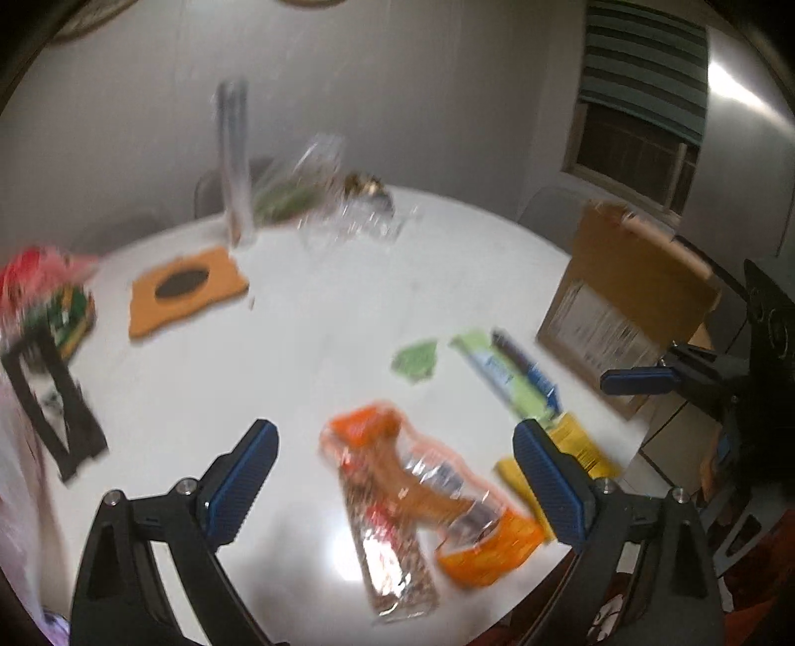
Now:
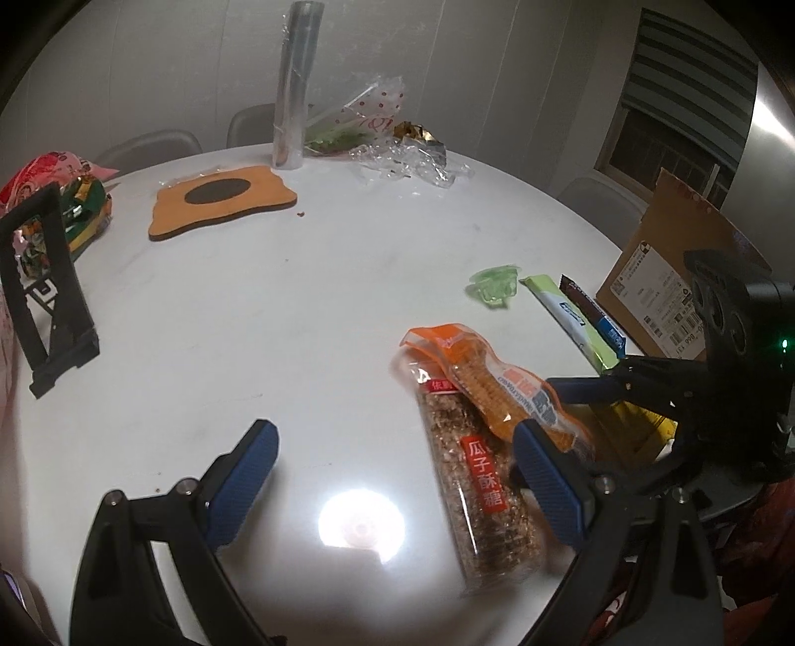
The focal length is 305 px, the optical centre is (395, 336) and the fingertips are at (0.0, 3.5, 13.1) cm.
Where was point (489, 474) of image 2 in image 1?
[389, 536]
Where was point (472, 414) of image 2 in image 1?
[379, 487]
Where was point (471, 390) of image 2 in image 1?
[372, 471]
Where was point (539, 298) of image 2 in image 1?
[466, 359]
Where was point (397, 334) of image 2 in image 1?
[325, 420]
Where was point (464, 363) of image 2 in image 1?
[370, 446]
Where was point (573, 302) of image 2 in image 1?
[501, 357]
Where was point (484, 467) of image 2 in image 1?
[385, 531]
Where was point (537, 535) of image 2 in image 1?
[435, 580]
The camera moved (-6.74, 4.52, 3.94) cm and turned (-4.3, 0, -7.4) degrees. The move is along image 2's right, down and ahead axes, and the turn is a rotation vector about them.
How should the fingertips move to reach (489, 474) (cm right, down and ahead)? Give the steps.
Match in image 1: (389, 536)
Lens distortion: too large to triangulate
Depth ≈ 13.6 cm
Right of the camera ≈ 4.7 cm
Down from the camera ≈ 6.9 cm
Offset = (right, down, depth) − fingertips = (4.7, 6.9, 13.6) − (0.0, 3.5, 13.1) = (4.7, 3.4, 0.5) cm
Between the fingers? no
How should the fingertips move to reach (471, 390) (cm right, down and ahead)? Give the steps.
Match in image 1: (372, 471)
Lens distortion: small
Without the rotation = (372, 471) rotated by (4.3, 0, 7.4) degrees = (357, 441)
Shift in x = 357 − 471 = -114 px
Pixels from centre = 357 − 395 = -38 px
Depth = (focal length × move right − pixels from centre × move ahead) / shift = (305 × (-6.74) − (-38) × 3.94) / (-114) = (-2055.7 − (-149.72)) / (-114) = -1905.98 / (-114) = 16.7 cm
Right of the camera ≈ 4.3 cm
Down from the camera ≈ 3.1 cm
Offset = (right, down, depth) − fingertips = (4.3, 3.1, 16.7) − (0.0, 3.5, 13.1) = (4.3, -0.4, 3.6) cm
Between the fingers? no
